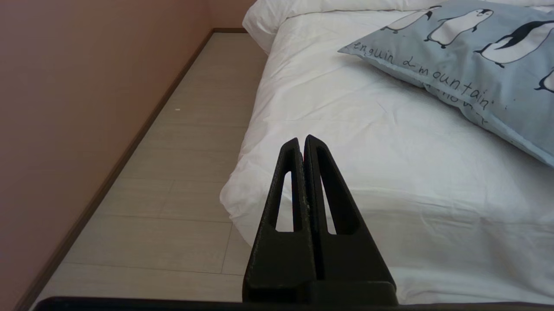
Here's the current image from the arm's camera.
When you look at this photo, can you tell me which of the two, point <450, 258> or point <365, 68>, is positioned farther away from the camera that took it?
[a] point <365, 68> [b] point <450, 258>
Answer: [a]
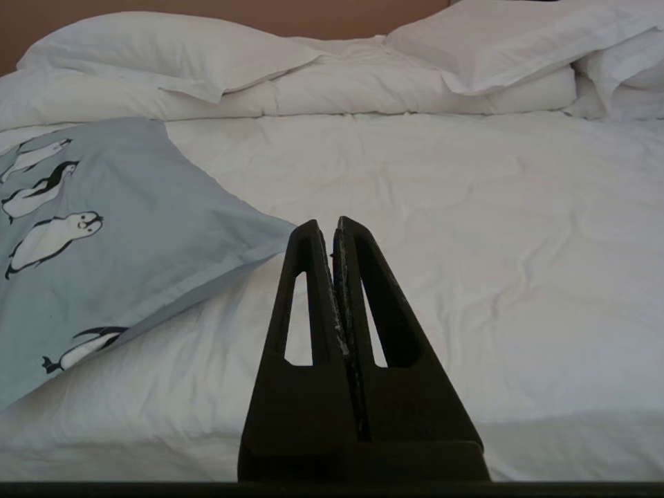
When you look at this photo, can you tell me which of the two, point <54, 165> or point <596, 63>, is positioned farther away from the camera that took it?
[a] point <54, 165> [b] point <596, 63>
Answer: [b]
